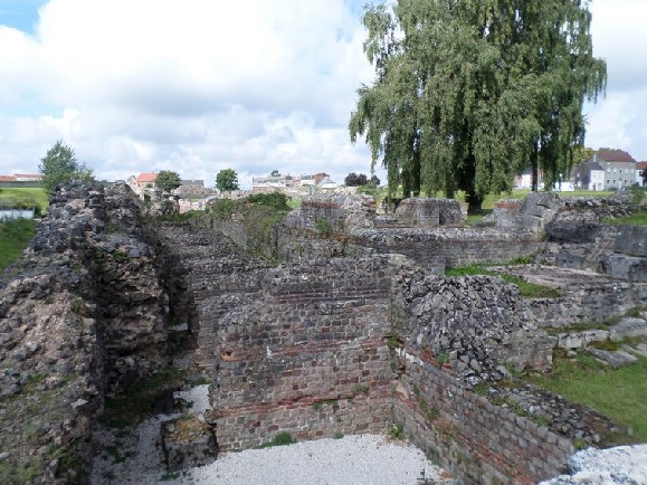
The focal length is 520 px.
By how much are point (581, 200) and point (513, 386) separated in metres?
8.13

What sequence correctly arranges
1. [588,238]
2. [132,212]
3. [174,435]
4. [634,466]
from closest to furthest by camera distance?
[634,466] → [174,435] → [588,238] → [132,212]

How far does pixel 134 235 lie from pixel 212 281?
2025mm

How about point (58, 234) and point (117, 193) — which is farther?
point (117, 193)

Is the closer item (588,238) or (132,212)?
(588,238)

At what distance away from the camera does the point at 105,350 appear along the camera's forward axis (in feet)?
27.6

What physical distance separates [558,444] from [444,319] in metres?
2.36

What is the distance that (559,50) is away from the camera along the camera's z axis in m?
24.5

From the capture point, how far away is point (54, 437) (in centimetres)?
387

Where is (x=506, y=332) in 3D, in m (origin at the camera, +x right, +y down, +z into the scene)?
(2.39, 1.17, 6.76)

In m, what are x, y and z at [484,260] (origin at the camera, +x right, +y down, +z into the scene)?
(3.71, 0.43, 11.95)

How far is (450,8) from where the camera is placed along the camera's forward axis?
951 inches

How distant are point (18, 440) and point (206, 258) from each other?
10.6m

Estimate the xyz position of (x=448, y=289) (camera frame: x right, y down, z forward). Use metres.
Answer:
(1.76, 0.67, 7.29)

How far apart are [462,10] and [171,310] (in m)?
18.9

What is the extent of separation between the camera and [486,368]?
6281mm

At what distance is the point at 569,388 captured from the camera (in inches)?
257

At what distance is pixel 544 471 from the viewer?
498cm

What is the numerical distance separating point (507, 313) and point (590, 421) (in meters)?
2.30

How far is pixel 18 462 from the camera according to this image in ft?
11.8

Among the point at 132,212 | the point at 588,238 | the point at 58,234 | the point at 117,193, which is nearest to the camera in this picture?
the point at 58,234

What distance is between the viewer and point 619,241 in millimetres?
10153

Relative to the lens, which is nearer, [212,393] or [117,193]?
[212,393]
